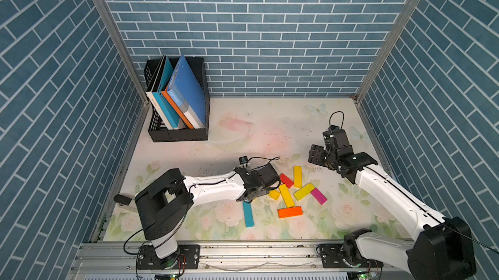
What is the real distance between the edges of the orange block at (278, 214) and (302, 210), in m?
0.095
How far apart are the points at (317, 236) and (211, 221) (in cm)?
38.7
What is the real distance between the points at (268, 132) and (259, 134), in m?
0.046
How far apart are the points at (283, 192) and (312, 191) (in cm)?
11.5
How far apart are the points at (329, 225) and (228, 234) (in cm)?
37.2
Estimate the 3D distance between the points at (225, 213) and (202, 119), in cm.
41.5
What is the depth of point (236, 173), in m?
0.614
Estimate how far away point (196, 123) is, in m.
0.991
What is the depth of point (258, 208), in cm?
86.3
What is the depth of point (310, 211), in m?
0.858
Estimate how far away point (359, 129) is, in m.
1.116
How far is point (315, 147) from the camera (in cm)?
78.5
